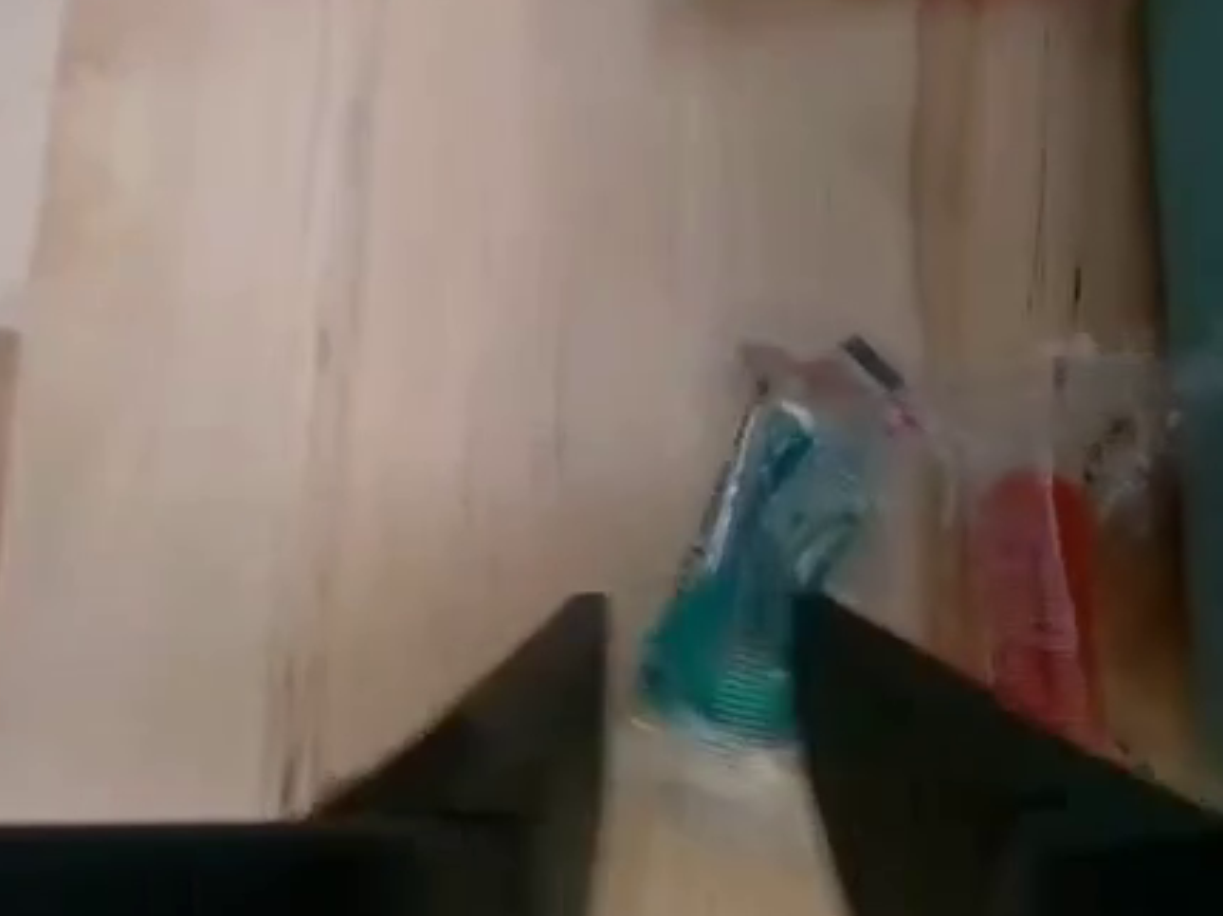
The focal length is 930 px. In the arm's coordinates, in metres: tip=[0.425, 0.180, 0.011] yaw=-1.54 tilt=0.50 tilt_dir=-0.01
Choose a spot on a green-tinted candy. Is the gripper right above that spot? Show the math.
Green-tinted candy: at (749, 576)
Going straight down, the gripper lands at: (704, 627)
Error right in the picture ≈ 0.006 m
Error up in the picture ≈ 0.007 m
Picture right, in the arm's axes = (cos(yaw), sin(yaw)) = (cos(-1.54), sin(-1.54)) = (0.031, -1.000)
Picture up, in the arm's axes = (-sin(yaw), cos(yaw)) = (1.000, 0.031)
Move = error right · picture right + error up · picture up = 0.006 · (0.031, -1.000) + 0.007 · (1.000, 0.031) = (0.007, -0.006) m
New position = tip + move = (0.425, 0.180) + (0.007, -0.006) = (0.432, 0.174) m
Length of the move = √(0.007² + (-0.006)²) = 0.009 m
Lined up (within 0.02 m)? 0.009 < 0.02, so yes
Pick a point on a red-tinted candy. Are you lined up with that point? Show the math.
Red-tinted candy: at (1022, 576)
Going straight down, the gripper lands at: (704, 627)
Error right in the picture ≈ 0.042 m
Error up in the picture ≈ 0.007 m
Picture right, in the arm's axes = (cos(yaw), sin(yaw)) = (cos(-1.54), sin(-1.54)) = (0.031, -1.000)
Picture up, in the arm's axes = (-sin(yaw), cos(yaw)) = (1.000, 0.031)
Move = error right · picture right + error up · picture up = 0.042 · (0.031, -1.000) + 0.007 · (1.000, 0.031) = (0.008, -0.042) m
New position = tip + move = (0.425, 0.180) + (0.008, -0.042) = (0.433, 0.138) m
Length of the move = √(0.008² + (-0.042)²) = 0.043 m
Lined up (within 0.02 m)? 0.043 ≥ 0.02, so no
